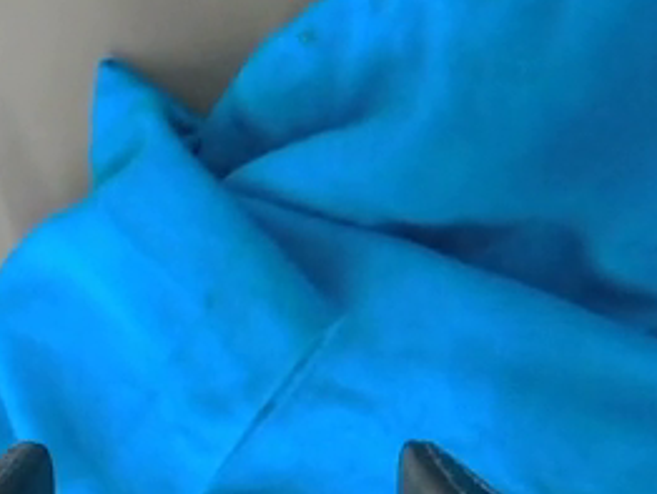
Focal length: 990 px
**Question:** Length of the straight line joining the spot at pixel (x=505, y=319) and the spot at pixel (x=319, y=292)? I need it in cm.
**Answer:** 3.0 centimetres.

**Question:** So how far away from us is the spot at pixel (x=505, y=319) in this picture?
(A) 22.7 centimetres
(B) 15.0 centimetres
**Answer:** B

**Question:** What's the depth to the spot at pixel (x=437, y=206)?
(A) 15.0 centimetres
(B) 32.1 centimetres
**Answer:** A

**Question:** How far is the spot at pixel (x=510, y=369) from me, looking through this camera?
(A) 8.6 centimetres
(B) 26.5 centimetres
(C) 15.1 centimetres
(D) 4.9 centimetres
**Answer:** C

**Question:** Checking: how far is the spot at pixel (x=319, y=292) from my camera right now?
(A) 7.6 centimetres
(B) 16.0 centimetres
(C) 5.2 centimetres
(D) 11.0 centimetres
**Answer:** B

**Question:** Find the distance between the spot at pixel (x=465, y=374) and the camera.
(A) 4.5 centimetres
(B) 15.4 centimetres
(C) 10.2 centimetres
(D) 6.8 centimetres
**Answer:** B

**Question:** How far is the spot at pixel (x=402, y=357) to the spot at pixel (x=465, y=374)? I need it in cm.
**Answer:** 1.0 centimetres.

